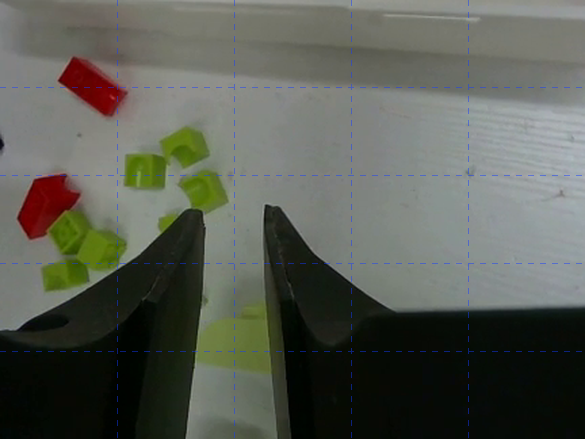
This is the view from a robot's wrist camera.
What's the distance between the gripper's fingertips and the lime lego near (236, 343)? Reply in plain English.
The separation between the fingertips and the lime lego near (236, 343) measures 7.9 centimetres.

